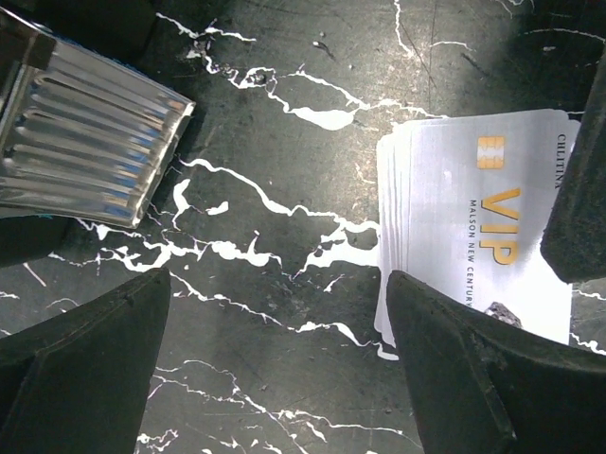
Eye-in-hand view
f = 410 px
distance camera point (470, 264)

149mm.

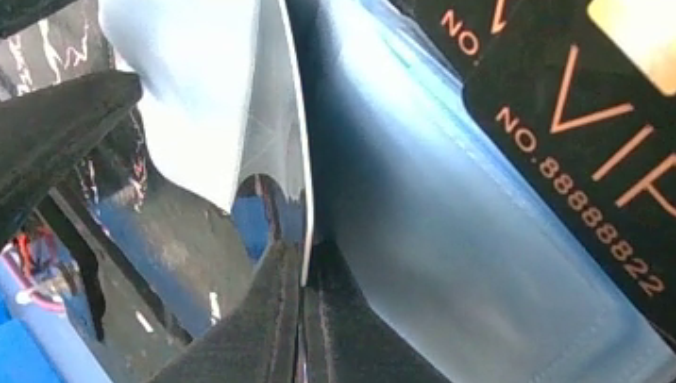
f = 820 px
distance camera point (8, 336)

634mm.

